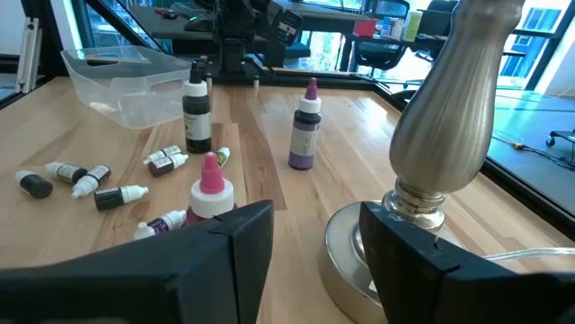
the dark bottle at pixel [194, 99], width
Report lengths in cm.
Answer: 3.2 centimetres
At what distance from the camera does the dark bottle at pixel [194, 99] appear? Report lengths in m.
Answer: 0.363 metres
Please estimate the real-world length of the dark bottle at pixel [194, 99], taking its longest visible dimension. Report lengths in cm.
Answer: 11.8 centimetres
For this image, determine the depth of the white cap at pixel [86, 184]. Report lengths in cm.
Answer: 30.2 centimetres
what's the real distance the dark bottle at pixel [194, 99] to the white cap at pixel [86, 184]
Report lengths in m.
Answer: 0.151 metres
